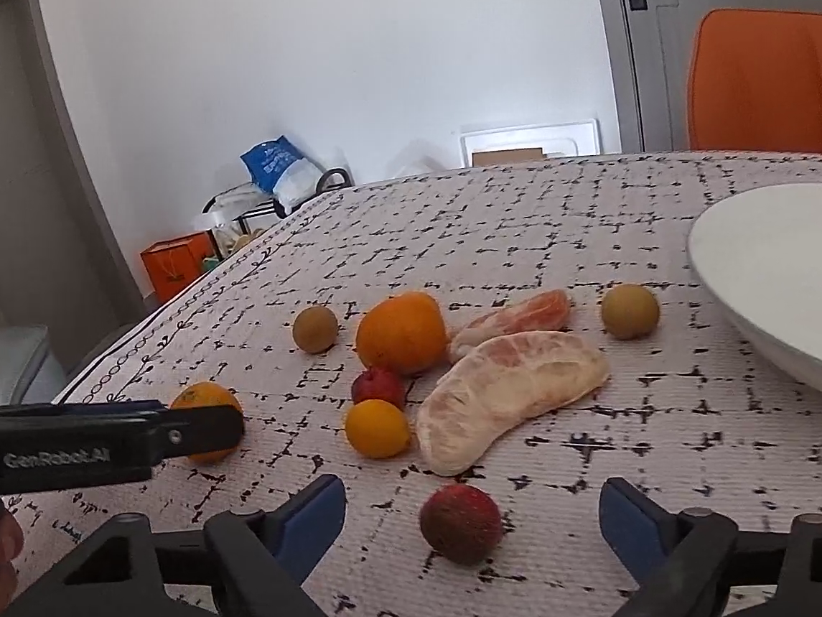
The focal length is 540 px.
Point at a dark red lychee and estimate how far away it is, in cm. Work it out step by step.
Pixel: (461, 522)
Edges: (432, 494), (491, 553)
Span in pixels = √((491 - 432)² + (553 - 494)²) = 83 px
Physical span ≈ 2.6 cm
Distance = focal length · physical span / span in pixels = 540 · 2.6 / 83 = 16.9 cm
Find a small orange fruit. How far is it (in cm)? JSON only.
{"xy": [377, 427], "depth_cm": 20.7}
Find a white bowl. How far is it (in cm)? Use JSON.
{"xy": [814, 256], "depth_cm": 25.1}
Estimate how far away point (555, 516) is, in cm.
17.2
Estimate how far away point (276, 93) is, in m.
1.796
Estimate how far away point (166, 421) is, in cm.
16.7
